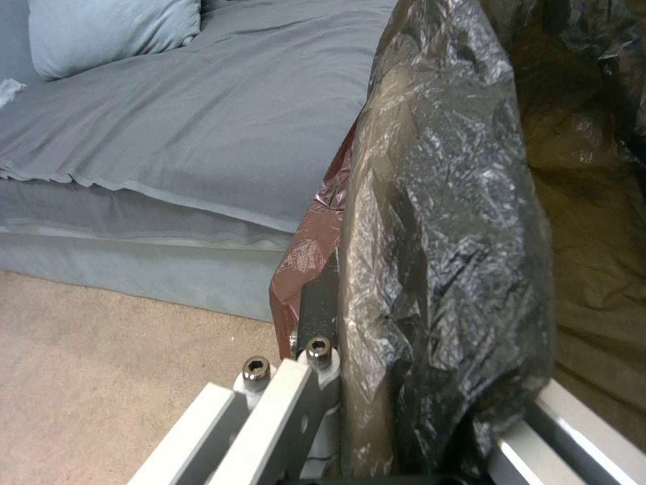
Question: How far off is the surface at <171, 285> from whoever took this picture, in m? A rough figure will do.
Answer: 0.69

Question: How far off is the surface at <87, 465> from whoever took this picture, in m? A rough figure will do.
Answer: 0.57

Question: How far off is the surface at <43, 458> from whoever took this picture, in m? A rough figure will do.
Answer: 0.59

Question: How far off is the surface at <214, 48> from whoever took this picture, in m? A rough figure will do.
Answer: 0.74

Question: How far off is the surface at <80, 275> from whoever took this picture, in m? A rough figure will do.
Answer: 0.83

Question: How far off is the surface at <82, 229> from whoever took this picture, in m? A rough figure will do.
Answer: 0.61

